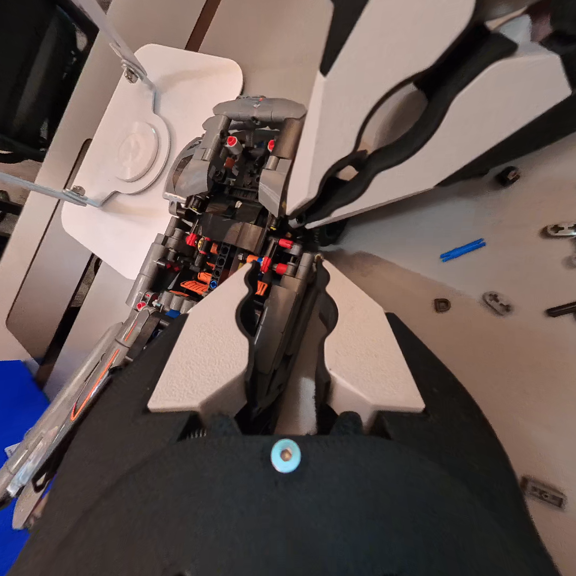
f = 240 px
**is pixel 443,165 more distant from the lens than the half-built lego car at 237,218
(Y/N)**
N.

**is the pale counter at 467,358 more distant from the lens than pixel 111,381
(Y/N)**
Y.

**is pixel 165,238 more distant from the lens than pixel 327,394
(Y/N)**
Y.

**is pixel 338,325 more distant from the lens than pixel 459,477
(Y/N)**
Y.

